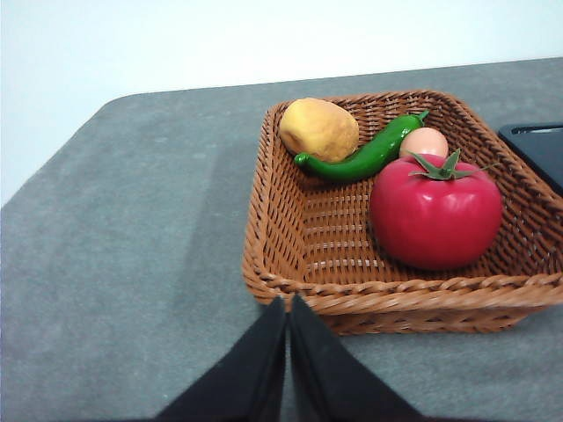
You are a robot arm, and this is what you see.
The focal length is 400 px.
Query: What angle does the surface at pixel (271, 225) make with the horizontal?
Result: ~68 deg.
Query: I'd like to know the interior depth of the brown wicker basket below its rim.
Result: ~5 cm.
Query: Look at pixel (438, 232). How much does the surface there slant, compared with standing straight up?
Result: ~13 deg.
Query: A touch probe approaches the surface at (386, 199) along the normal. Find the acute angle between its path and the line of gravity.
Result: ~66 deg.
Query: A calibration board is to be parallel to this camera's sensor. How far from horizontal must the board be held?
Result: ~56 deg.
